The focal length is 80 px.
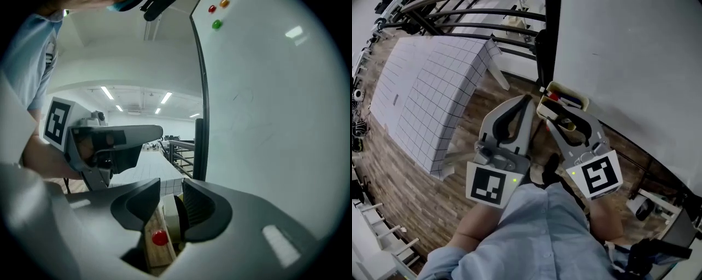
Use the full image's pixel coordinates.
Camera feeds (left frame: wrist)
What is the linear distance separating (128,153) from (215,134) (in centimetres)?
16.8

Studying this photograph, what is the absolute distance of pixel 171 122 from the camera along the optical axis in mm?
5500

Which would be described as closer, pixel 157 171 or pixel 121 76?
pixel 157 171

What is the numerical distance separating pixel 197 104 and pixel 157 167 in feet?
16.53

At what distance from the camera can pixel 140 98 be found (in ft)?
14.22

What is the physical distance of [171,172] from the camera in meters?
0.76

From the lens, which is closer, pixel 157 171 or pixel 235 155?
pixel 235 155

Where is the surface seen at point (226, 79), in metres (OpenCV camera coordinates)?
(0.093, -0.104, 0.115)

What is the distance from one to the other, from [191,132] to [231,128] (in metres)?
5.56

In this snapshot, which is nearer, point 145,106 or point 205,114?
point 205,114

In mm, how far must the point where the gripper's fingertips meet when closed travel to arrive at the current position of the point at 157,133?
69

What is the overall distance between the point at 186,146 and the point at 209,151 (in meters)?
0.90

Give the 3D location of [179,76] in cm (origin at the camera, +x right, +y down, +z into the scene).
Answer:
(11.3, -143.0, 163.4)

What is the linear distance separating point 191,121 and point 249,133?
567.5 centimetres

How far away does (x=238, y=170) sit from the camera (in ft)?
0.34

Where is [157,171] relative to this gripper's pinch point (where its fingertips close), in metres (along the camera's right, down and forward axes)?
(-0.168, 0.275, 0.678)

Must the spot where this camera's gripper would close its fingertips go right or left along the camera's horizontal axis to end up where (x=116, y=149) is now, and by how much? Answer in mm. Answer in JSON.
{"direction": "left", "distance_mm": 73}

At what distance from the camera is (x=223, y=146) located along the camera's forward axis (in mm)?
134

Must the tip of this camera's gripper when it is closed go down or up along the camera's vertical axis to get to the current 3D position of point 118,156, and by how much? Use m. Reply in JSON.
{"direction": "up", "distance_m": 0.022}

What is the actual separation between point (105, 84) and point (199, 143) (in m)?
2.13

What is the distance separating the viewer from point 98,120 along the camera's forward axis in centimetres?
11.7

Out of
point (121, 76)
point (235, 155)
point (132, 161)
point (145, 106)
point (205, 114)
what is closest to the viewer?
point (235, 155)

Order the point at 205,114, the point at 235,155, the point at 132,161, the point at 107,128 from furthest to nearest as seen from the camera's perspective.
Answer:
the point at 205,114 → the point at 132,161 → the point at 235,155 → the point at 107,128

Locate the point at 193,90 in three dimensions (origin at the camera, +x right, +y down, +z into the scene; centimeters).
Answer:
(45.8, -116.7, 179.2)

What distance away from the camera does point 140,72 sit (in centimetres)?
133.8

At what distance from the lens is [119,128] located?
0.10 meters

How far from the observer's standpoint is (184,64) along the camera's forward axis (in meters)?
1.63
